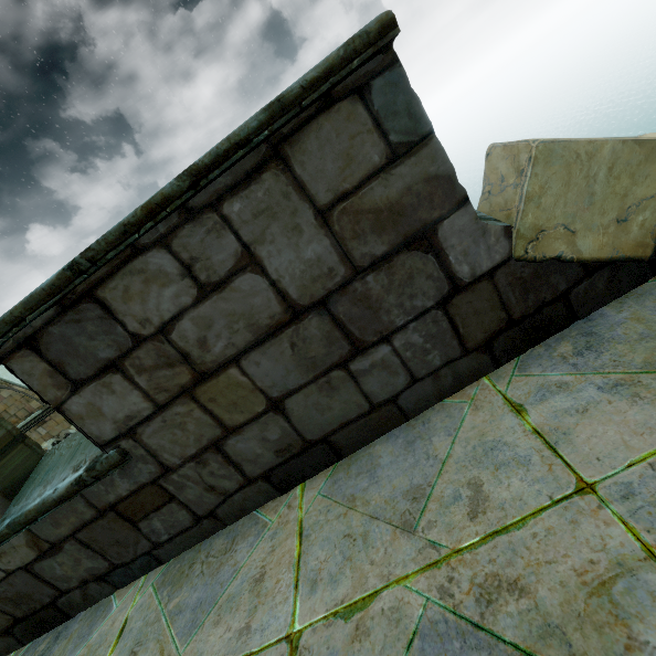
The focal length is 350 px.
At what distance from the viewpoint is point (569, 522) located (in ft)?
3.70

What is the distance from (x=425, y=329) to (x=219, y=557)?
1.70m

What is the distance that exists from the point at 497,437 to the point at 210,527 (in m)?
1.74

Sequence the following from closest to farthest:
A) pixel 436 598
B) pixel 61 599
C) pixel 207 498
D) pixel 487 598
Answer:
pixel 487 598 < pixel 436 598 < pixel 207 498 < pixel 61 599

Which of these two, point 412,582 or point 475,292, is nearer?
point 412,582

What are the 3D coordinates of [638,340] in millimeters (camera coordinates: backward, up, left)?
(-1498, -53, -1328)

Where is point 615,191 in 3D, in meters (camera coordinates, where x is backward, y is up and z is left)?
(-1.53, 0.60, -1.26)

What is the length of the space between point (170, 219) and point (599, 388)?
1928mm

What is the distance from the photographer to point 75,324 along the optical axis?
1675mm

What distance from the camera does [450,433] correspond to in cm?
171

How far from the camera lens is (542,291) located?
5.67 feet

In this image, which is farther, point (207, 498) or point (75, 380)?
point (207, 498)

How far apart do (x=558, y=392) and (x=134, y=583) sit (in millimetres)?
2713

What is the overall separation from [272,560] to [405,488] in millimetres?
759

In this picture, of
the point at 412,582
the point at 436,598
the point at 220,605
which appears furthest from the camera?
the point at 220,605

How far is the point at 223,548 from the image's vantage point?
2.03 m

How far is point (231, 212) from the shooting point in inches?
60.0

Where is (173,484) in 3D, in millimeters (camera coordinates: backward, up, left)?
(-2031, -888, 878)

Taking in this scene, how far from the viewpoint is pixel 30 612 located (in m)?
2.35

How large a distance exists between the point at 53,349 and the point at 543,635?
217cm

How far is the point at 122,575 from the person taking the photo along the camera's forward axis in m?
2.28

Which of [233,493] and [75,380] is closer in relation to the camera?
[75,380]

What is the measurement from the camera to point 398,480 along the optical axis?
1.67 metres
